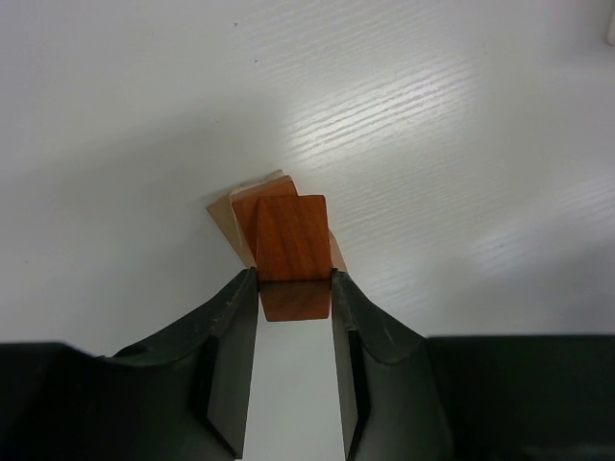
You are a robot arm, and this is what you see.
remaining TCP advance to the reddish-orange notched block at x=293, y=250? Answer in cm.
Approximately 0.8 cm
